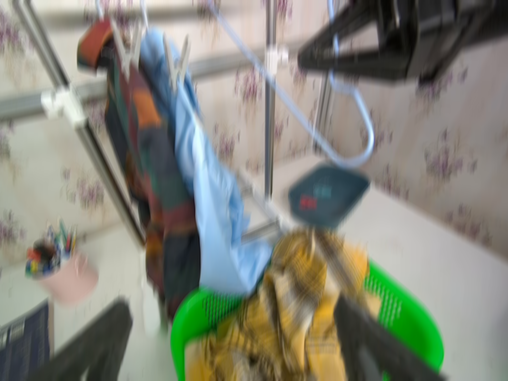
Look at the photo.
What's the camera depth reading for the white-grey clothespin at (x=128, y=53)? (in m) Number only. 0.218
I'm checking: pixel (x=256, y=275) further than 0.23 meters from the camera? yes
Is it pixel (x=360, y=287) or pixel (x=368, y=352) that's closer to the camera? pixel (x=368, y=352)
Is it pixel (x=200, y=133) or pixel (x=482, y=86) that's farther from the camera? pixel (x=482, y=86)
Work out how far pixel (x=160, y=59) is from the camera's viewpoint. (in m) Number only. 0.262
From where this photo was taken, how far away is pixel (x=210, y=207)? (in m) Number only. 0.253
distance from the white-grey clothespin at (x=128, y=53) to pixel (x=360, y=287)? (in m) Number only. 0.457
